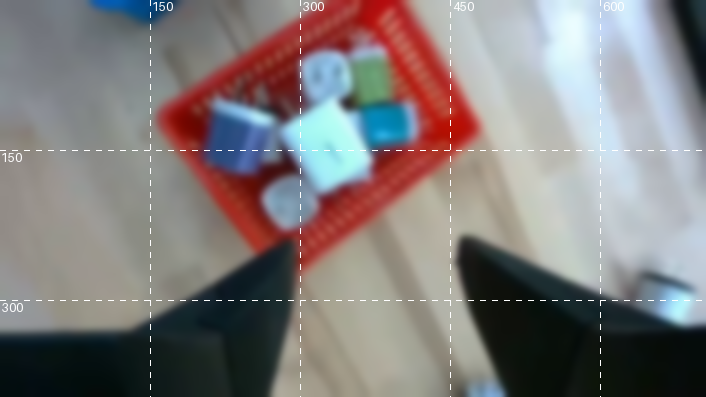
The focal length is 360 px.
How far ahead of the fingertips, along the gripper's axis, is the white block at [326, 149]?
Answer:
roughly 107 mm
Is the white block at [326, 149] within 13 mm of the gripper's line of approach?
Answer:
nope
